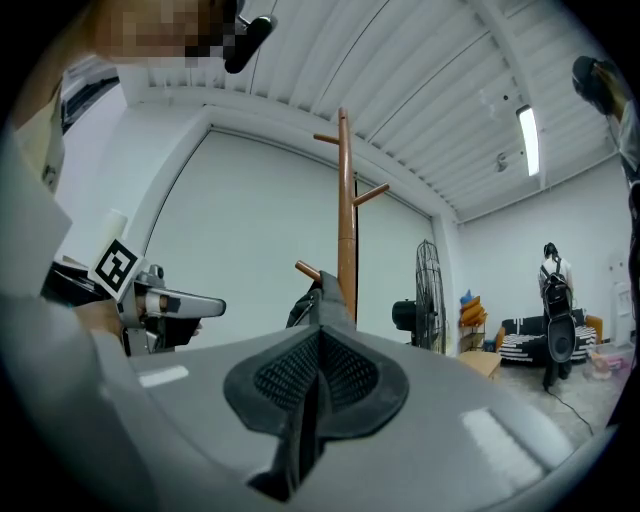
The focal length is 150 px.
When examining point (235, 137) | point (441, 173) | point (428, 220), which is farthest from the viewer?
point (428, 220)

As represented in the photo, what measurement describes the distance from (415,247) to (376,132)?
5.504 ft

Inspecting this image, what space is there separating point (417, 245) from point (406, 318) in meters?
1.785

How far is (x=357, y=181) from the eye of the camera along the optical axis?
1835mm

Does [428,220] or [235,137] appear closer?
[235,137]

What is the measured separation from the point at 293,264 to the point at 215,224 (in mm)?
702

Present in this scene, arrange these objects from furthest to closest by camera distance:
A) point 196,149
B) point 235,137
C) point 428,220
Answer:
point 428,220, point 235,137, point 196,149

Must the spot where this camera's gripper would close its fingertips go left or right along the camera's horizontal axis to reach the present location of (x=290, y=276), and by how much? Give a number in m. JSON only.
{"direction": "left", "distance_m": 0.250}

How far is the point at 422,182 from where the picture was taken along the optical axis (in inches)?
83.95

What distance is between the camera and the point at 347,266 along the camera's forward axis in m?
0.266

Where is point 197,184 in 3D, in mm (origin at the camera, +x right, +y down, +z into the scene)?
(-1069, -565, 1007)

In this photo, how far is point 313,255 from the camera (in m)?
1.310

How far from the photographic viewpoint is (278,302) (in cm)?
108.9

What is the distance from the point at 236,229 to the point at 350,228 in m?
1.090

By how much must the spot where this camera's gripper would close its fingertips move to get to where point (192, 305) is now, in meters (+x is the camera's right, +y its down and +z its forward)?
(-0.155, 0.016, 0.040)

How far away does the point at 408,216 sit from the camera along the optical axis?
2181 mm

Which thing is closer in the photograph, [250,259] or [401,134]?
[250,259]

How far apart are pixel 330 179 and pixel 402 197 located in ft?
4.323

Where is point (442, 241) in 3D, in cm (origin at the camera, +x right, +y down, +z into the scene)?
(214.7, -16.1, 227.7)

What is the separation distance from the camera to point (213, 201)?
104.8cm

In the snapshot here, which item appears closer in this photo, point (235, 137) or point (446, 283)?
point (235, 137)

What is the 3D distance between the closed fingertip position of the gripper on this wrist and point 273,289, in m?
1.085

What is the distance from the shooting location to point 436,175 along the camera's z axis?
194.5cm

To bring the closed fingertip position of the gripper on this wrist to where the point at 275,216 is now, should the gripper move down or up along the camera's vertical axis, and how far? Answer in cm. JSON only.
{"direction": "up", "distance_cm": 34.7}

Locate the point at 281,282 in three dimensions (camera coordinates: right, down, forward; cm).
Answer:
(-32.0, 25.0, 113.7)

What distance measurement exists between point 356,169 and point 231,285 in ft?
6.144

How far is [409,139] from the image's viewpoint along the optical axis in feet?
4.950
